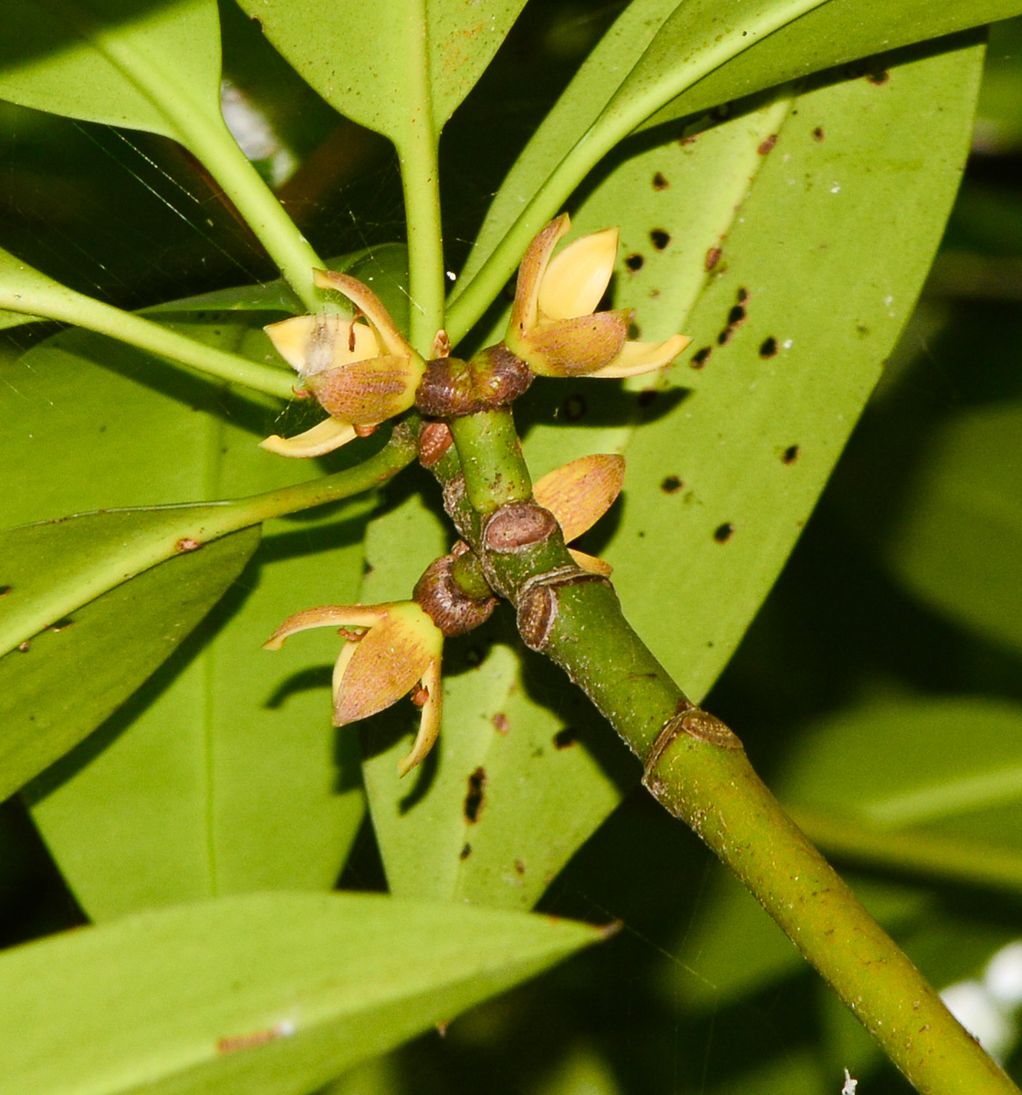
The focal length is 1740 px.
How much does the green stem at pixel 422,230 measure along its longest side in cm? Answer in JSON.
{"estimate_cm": 1.8}
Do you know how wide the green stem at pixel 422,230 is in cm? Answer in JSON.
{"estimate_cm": 0.2}
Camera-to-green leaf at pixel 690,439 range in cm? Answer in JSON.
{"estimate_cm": 14.1}
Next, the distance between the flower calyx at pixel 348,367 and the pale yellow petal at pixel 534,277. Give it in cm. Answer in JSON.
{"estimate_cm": 1.4}
